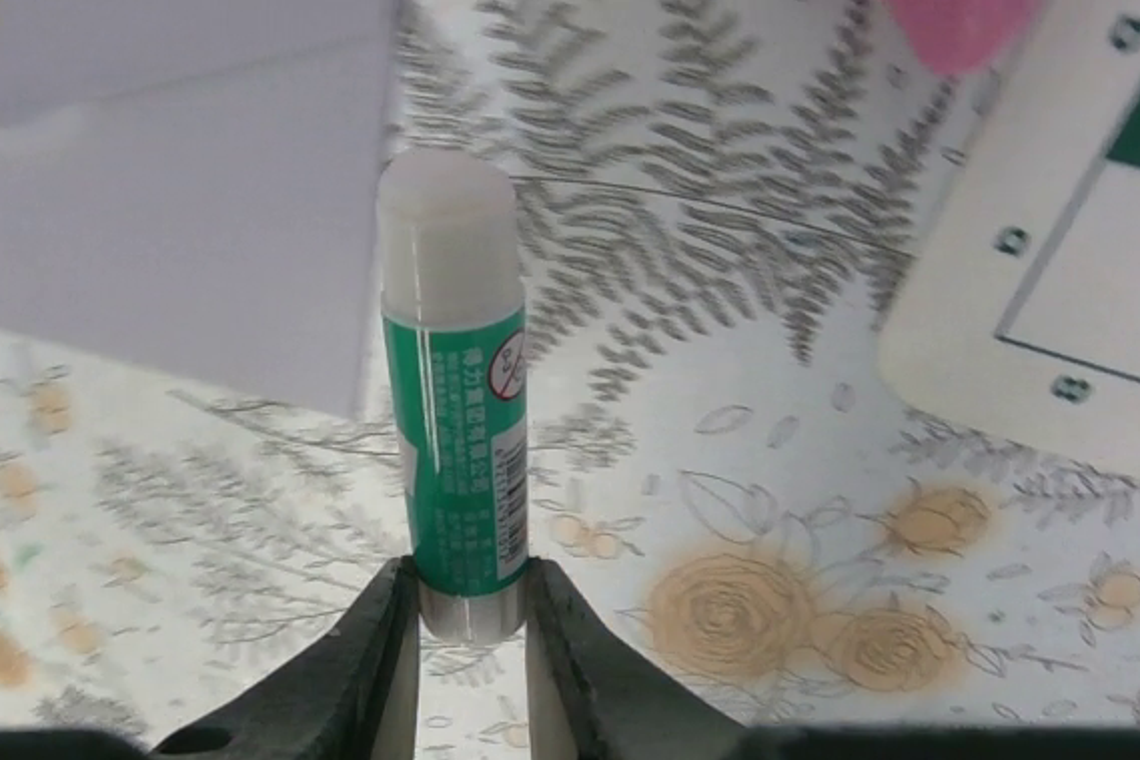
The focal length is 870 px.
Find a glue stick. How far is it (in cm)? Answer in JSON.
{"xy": [453, 307], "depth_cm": 10.8}
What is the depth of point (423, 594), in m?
0.141
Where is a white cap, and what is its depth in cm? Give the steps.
Location: (447, 193)
Opposite edges: (443, 151), (454, 327)
Apparent span = sqrt((454 - 443)**2 + (327 - 151)**2) = 176 px
True span ~ 2.2 cm
Distance from the camera = focal length * true span / apparent span = 870 * 2.2 / 176 = 10.9 cm
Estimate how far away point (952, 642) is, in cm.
21.6
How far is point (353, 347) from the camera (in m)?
0.215
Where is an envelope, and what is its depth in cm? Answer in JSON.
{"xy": [53, 157], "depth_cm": 20.9}
